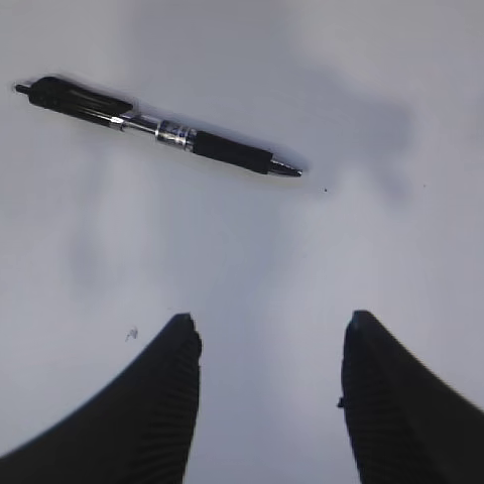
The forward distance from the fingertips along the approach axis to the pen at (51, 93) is 0.152 meters.
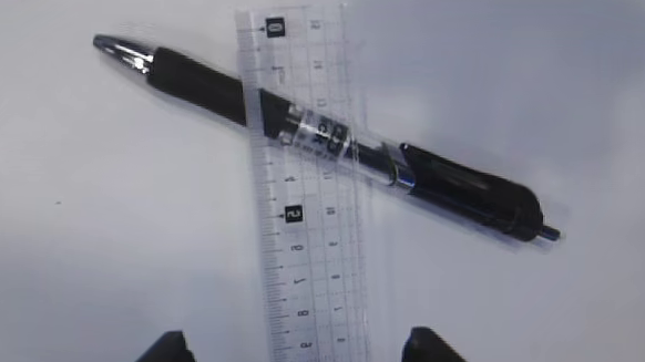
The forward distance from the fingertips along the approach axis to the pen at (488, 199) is 0.054 meters.
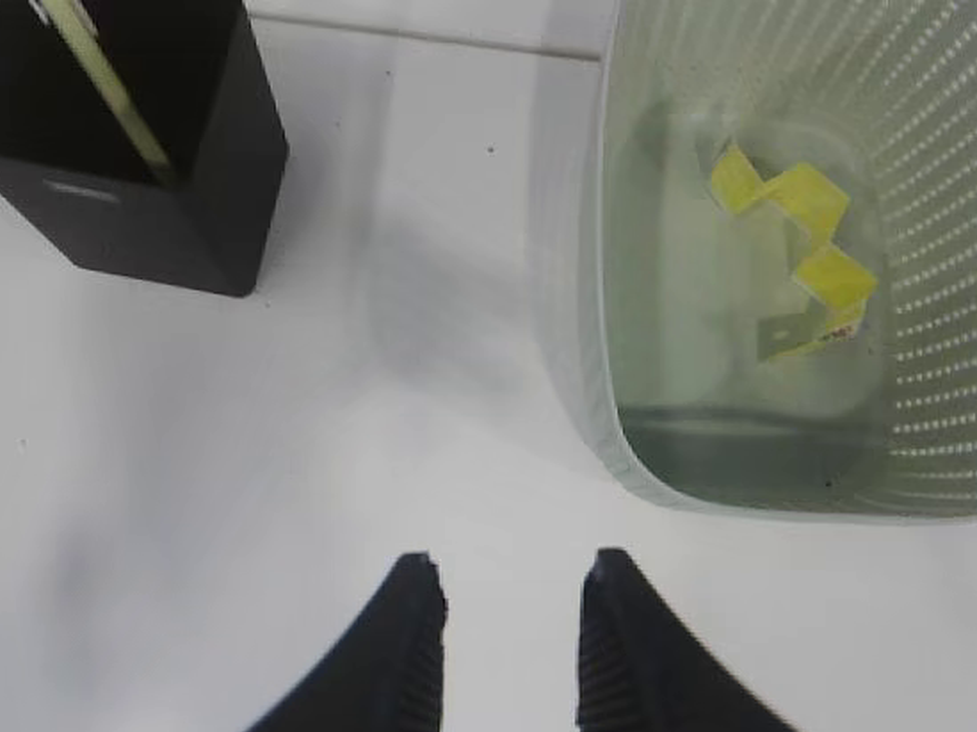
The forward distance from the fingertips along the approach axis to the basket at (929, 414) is 0.212 meters.
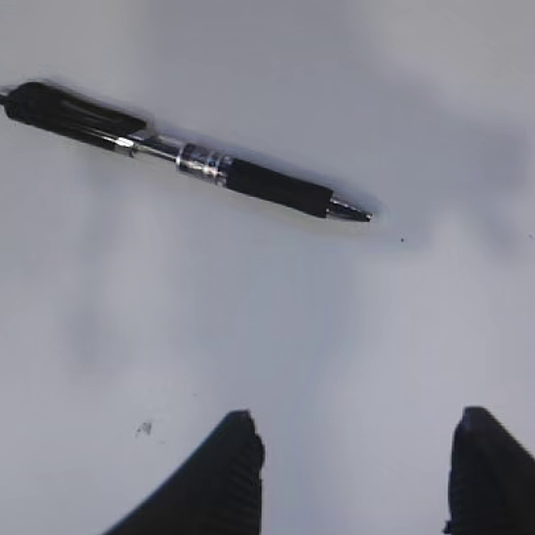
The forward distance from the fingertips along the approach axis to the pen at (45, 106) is 0.148 meters.
